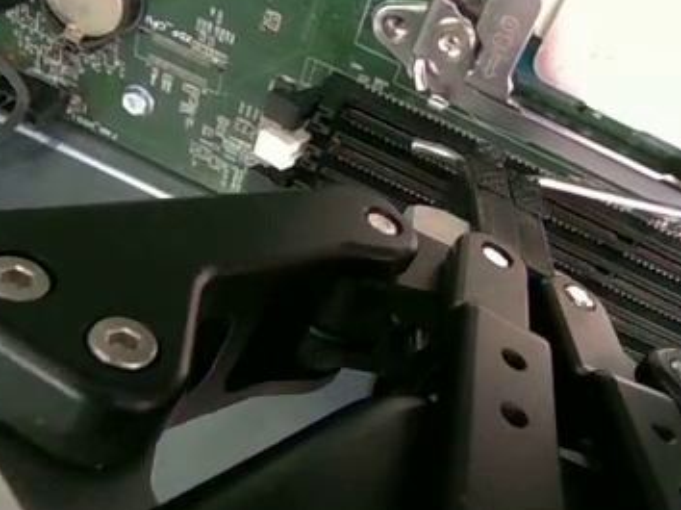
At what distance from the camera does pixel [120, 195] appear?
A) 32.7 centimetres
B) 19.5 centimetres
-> B
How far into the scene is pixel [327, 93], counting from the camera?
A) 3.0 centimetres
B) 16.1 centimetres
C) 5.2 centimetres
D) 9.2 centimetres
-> B
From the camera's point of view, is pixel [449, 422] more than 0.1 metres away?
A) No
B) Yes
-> A
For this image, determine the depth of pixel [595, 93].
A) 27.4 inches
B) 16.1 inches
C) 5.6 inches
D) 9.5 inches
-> C
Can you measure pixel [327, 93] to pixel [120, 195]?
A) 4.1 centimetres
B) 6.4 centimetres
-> B
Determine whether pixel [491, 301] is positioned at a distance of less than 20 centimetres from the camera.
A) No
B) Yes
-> B
